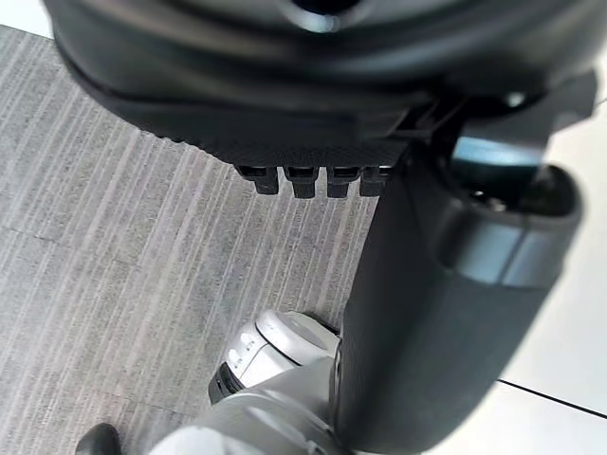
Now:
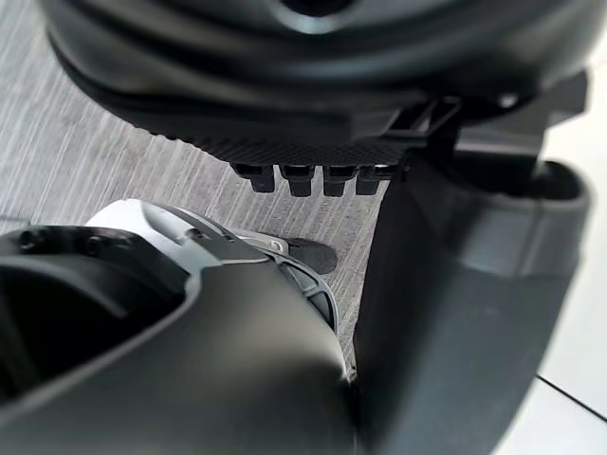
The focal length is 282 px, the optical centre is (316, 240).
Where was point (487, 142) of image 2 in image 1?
moved
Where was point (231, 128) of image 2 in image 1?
on the gripper
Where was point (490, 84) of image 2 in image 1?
on the gripper
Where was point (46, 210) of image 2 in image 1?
[22, 345]
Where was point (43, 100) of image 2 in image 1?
[16, 222]
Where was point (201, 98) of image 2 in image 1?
on the gripper
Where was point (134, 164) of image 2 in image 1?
[127, 275]
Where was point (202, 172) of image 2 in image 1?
[204, 270]
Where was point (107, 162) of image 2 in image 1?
[95, 278]
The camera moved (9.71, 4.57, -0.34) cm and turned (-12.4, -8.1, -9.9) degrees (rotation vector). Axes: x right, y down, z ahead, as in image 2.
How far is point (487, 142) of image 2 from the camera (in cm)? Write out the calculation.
Match in image 1: it moved, so can't triangulate
Depth ≈ 5.0 cm
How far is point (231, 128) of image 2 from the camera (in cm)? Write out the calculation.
Match in image 1: it moves with the camera, so can't triangulate
Depth ≈ 6.0 cm
